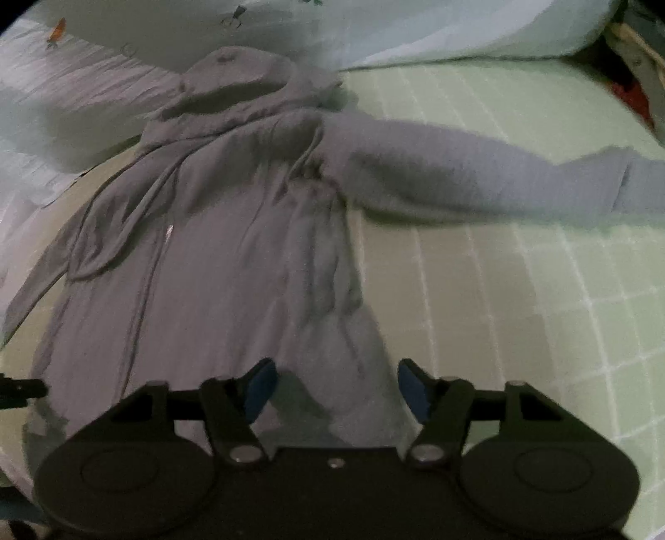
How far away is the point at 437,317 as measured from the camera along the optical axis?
17.2 cm

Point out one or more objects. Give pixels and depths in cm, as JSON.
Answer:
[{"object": "jacket", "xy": [208, 270], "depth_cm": 21.4}]

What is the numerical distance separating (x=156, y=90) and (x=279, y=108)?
0.839 ft

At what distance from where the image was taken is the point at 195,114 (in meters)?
0.30

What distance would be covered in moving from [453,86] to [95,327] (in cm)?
47.0

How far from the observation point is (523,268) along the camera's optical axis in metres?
0.17

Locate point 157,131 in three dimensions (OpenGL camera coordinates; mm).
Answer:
(-232, 202, -309)

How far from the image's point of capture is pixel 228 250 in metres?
0.22

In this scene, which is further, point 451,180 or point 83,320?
point 83,320

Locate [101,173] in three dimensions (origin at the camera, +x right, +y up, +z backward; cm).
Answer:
(-43.1, 21.0, -40.9)

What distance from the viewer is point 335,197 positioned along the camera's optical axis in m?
0.23

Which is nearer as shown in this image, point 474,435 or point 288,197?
point 474,435

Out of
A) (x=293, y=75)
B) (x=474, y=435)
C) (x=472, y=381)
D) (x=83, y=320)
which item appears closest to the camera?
(x=474, y=435)

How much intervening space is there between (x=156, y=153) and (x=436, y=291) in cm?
33.9

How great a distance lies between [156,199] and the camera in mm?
260

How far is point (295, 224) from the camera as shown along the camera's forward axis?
21.5 centimetres

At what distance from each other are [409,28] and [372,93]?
130mm

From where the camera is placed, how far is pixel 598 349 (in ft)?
0.45
